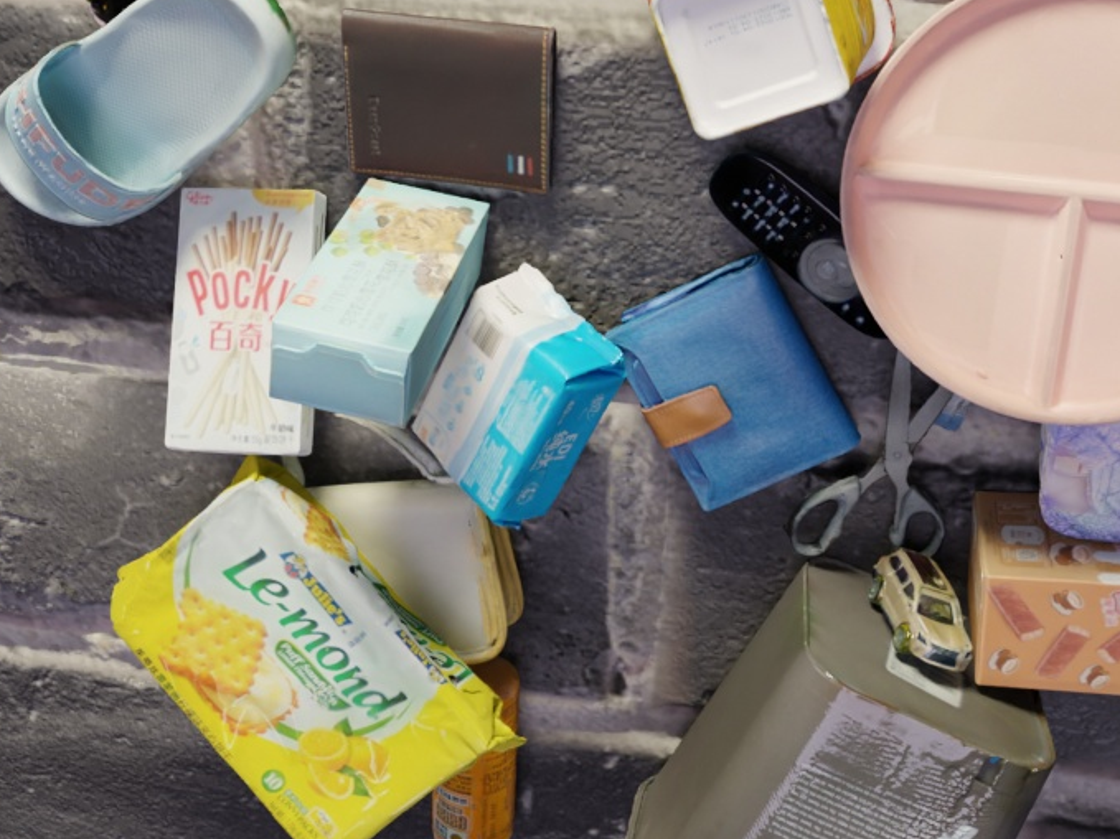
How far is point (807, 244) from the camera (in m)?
0.821
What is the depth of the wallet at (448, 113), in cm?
84.9
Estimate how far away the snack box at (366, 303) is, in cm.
82.4
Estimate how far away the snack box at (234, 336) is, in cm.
89.4
